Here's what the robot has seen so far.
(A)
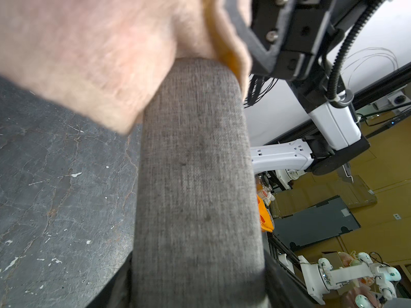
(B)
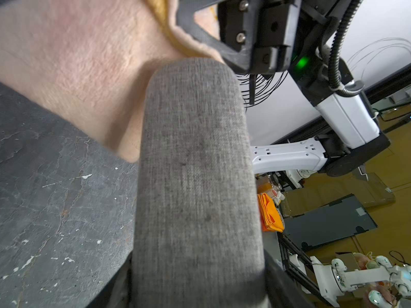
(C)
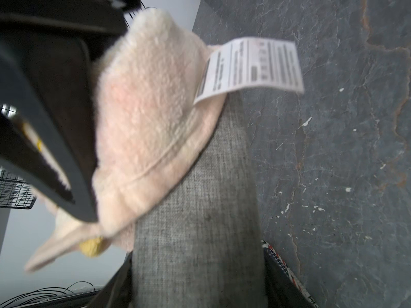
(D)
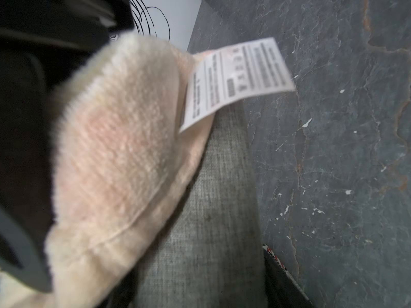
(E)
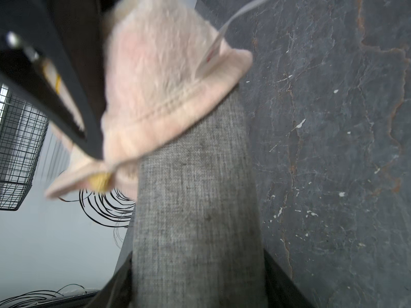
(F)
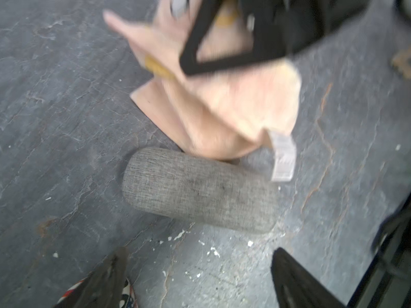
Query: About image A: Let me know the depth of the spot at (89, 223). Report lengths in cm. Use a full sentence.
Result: The photo places the spot at (89, 223) at a depth of 26.4 centimeters.
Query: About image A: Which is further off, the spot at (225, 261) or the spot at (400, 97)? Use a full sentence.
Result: Of the pair the spot at (225, 261) and the spot at (400, 97), the one farther out is the spot at (400, 97).
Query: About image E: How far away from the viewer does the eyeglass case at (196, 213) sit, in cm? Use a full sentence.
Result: The distance between the lens and the eyeglass case at (196, 213) is 7.6 centimeters.
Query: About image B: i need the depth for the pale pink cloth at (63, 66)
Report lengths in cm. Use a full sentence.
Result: The scene depth at the pale pink cloth at (63, 66) is 9.6 centimeters.
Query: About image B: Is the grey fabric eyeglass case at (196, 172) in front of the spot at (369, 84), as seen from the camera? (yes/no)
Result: yes
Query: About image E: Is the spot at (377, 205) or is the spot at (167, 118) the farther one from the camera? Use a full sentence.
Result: Between the spot at (377, 205) and the spot at (167, 118), the one lying at greater depth is the spot at (377, 205).
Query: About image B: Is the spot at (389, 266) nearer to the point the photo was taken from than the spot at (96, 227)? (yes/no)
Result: no
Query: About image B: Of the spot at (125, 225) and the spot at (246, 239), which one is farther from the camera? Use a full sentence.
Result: Of the spot at (246, 239) and the spot at (125, 225), the more remote from the camera is the spot at (125, 225).
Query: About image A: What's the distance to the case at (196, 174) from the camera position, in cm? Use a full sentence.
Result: Seen from the camera, the case at (196, 174) lies at a depth of 8.2 centimeters.
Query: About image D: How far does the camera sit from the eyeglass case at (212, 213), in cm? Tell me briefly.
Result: The depth of the eyeglass case at (212, 213) is 7.4 centimeters.
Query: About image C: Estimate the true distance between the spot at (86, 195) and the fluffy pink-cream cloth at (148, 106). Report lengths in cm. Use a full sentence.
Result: Taking depth into account, the spot at (86, 195) and the fluffy pink-cream cloth at (148, 106) are 4.5 centimeters apart.
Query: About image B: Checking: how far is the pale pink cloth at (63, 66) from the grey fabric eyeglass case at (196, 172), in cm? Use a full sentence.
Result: The distance from the pale pink cloth at (63, 66) to the grey fabric eyeglass case at (196, 172) is 9.5 centimeters.
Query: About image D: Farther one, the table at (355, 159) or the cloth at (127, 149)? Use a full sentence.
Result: Comparing the cloth at (127, 149) and the table at (355, 159), the more distant object is the table.
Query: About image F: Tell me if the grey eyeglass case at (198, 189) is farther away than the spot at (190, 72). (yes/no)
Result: yes
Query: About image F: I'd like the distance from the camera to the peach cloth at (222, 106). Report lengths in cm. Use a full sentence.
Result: Seen from the camera, the peach cloth at (222, 106) lies at a depth of 13.6 centimeters.
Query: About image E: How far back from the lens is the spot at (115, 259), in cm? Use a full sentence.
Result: The spot at (115, 259) lies at roughly 71.0 centimeters from the camera.
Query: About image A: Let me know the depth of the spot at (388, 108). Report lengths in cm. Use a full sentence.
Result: Along the camera's viewing axis, the spot at (388, 108) is 56.7 centimeters out.
